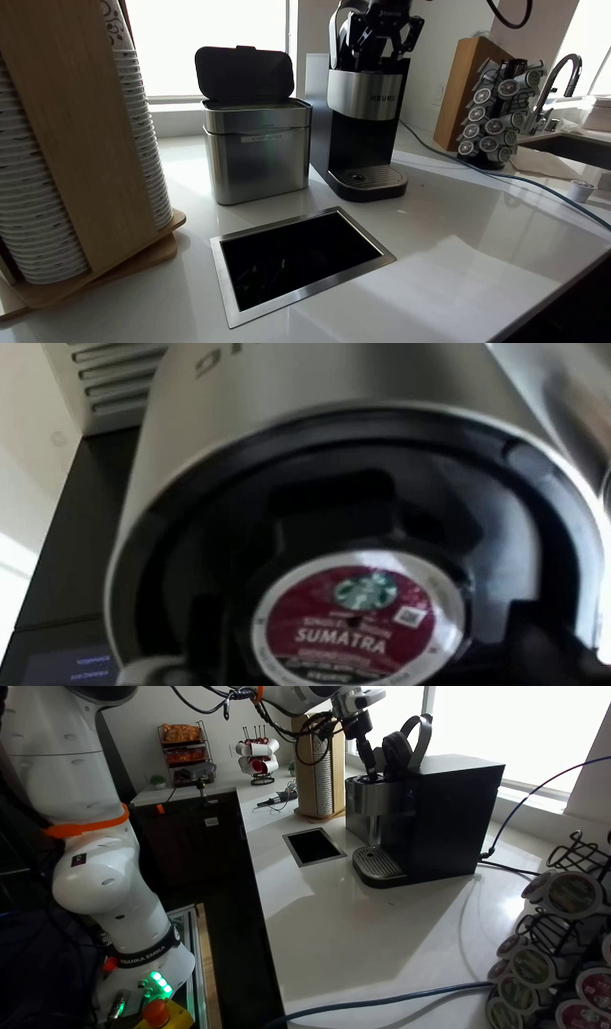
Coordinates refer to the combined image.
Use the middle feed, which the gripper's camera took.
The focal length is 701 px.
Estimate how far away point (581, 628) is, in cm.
17.0
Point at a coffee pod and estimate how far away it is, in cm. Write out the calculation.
Location: (349, 644)
Opposite edges: (251, 643), (465, 607)
Apparent span = √((465 − 251)² + (643 − 607)²) = 217 px
Physical span ≈ 5.1 cm
Depth = focal length × physical span ÷ apparent span = 701 × 5.1 ÷ 217 = 16.5 cm
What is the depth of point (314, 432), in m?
0.138
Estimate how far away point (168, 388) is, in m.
0.188
